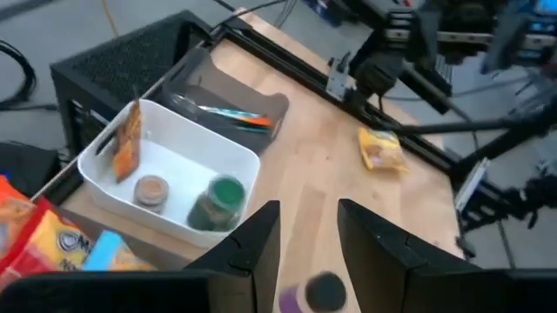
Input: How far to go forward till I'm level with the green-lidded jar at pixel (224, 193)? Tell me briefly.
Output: Roughly 196 mm.
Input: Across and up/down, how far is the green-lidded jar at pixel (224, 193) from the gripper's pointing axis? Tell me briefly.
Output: Shift 75 mm left and 93 mm down.
